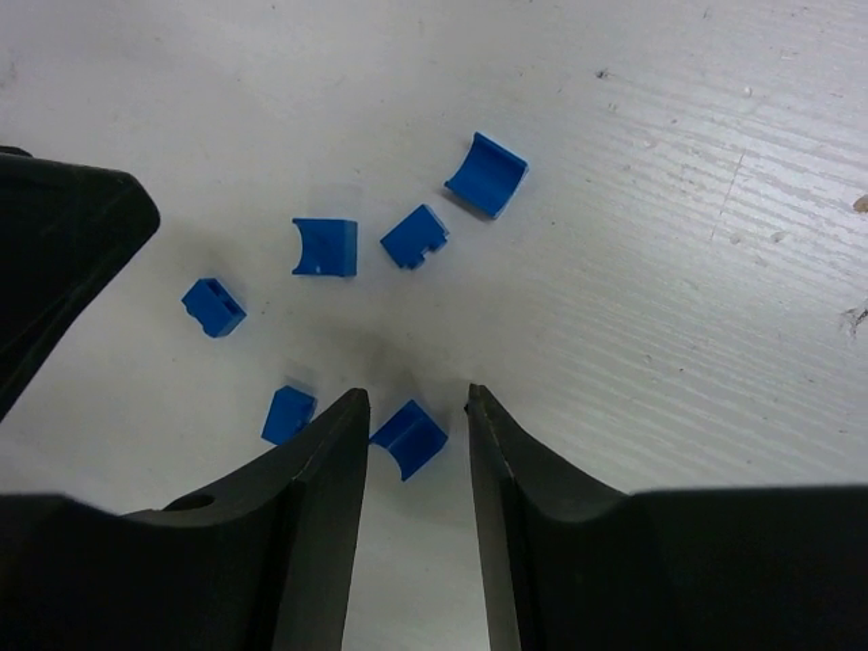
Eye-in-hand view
<question>To pass between the tiny blue brick at (411,437) and the tiny dark blue lego at (209,304) without going around either, which side of the tiny dark blue lego at (209,304) should the fingers skim past, left or right?</question>
<answer>Right.</answer>
<question>If the image were cropped to keep only x < width / 2, would the tiny dark blue lego at (209,304) be cut out?</question>
<answer>No.</answer>
<question>Reading the photo row by row from the bottom, which of the tiny dark blue lego at (209,304) or the tiny blue brick at (411,437) would you reach first?</question>
<answer>The tiny blue brick.</answer>
